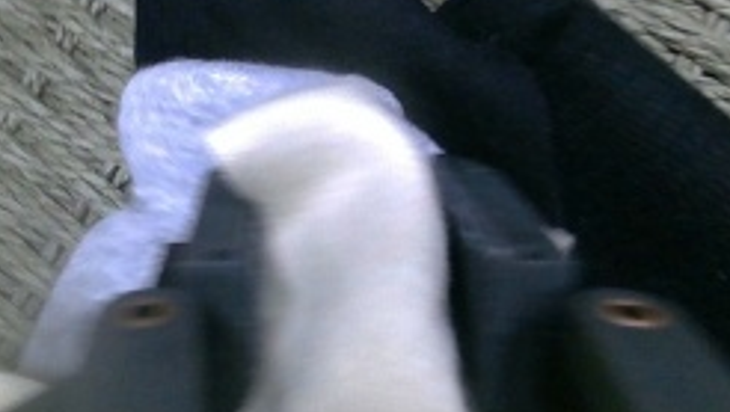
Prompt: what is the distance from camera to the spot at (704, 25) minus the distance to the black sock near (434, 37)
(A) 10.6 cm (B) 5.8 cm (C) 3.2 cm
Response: (C)

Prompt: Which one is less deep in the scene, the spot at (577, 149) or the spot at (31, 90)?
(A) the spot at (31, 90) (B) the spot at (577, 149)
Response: (B)

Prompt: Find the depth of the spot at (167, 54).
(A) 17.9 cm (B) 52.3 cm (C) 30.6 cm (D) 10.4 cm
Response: (D)

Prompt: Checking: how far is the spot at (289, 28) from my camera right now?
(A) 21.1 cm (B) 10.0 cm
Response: (B)

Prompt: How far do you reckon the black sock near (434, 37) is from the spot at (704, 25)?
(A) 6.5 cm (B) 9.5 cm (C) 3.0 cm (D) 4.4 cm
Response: (A)

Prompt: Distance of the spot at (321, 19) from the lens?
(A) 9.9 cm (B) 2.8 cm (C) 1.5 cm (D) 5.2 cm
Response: (A)

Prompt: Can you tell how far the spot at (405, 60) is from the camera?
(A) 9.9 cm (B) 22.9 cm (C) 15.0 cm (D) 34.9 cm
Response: (A)

